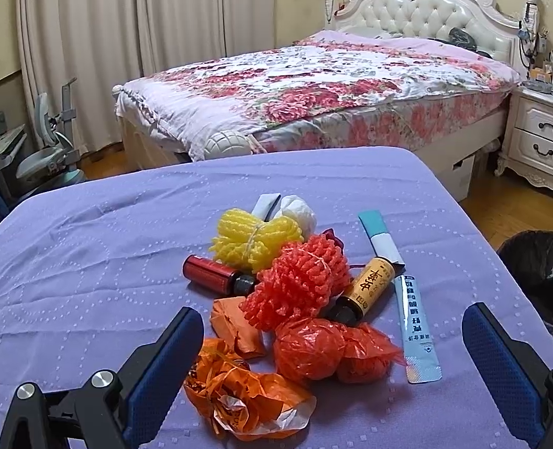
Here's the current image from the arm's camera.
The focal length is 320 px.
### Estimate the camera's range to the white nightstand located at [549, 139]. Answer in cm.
roughly 118.0 cm

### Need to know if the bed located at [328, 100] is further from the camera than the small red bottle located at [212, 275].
yes

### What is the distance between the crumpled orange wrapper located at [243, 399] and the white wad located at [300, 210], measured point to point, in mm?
roughly 173 mm

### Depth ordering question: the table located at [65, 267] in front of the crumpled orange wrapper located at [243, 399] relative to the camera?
no

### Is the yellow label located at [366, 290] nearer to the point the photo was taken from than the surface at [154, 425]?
no

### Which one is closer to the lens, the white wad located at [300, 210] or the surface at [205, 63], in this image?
the white wad located at [300, 210]

